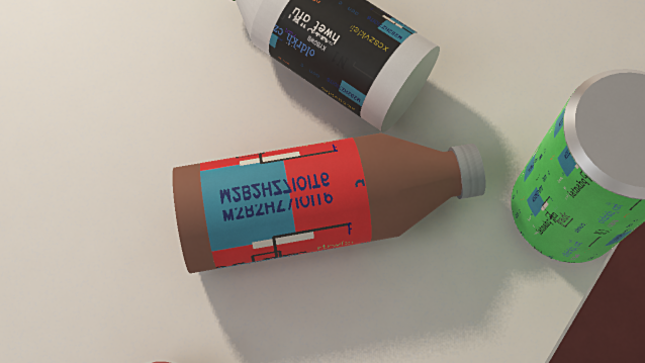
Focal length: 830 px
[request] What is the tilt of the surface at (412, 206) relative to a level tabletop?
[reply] 56°
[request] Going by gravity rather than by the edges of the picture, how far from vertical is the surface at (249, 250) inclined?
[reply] 23°
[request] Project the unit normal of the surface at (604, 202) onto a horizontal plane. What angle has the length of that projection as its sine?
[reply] 90°
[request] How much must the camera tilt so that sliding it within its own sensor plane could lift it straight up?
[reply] 70°
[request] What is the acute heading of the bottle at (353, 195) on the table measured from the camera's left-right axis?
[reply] 10°
